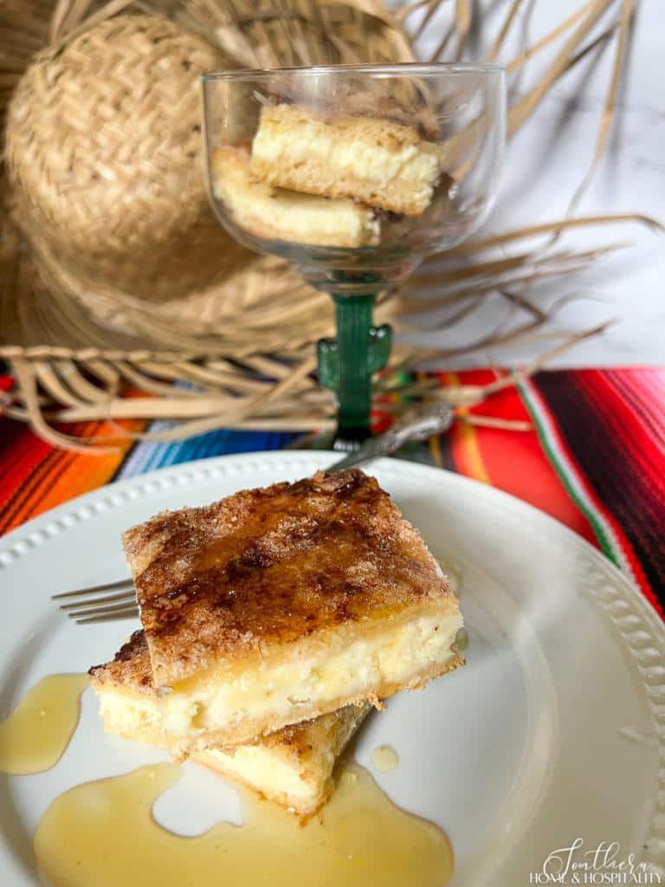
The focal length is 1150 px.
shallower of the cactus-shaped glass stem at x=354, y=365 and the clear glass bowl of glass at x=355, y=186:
clear glass bowl of glass
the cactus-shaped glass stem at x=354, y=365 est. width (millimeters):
27
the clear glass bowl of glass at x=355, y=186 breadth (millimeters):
100
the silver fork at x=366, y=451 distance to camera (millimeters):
438
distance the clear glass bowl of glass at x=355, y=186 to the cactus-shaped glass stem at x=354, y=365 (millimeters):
93
